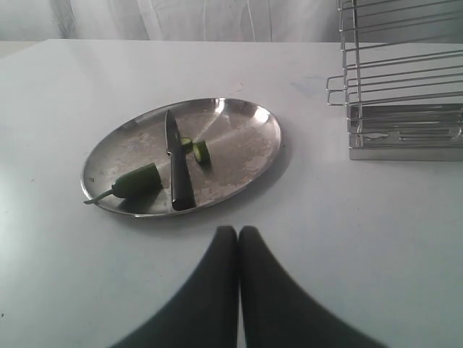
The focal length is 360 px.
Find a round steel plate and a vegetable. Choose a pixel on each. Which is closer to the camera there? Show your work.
Round steel plate: pixel (240, 130), depth ≈ 49.9 cm
Vegetable: pixel (142, 180), depth ≈ 41.0 cm
Comparison: 41.0 < 49.9
Answer: vegetable
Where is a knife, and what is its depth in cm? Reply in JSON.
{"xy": [181, 180], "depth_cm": 40.3}
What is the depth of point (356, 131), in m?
0.436
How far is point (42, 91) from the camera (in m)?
0.793
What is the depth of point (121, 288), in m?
0.318
